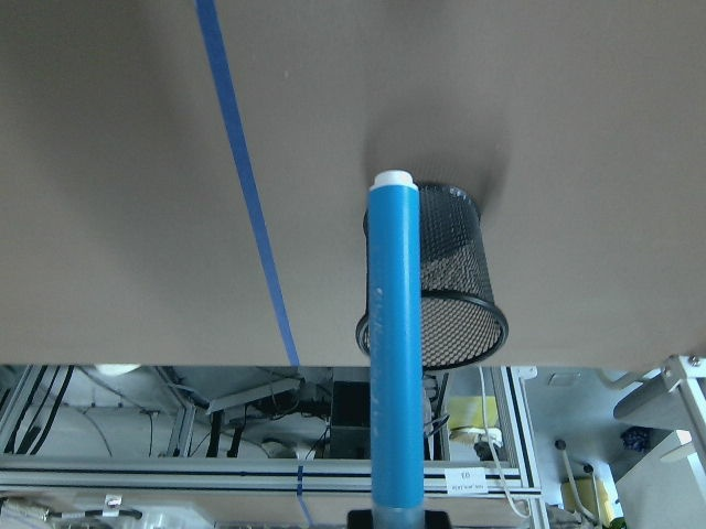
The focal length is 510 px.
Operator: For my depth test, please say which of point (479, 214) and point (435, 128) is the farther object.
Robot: point (479, 214)
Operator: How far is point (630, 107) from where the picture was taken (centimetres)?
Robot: 28.9 centimeters
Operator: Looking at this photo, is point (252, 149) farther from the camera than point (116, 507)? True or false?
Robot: false
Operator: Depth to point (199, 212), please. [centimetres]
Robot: 36.3 centimeters
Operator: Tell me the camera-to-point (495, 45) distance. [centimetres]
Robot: 26.3 centimeters
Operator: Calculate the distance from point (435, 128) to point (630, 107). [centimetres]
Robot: 11.0 centimeters
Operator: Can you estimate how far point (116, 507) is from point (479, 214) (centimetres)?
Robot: 104.9 centimeters
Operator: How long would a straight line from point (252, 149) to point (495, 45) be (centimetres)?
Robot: 15.4 centimeters
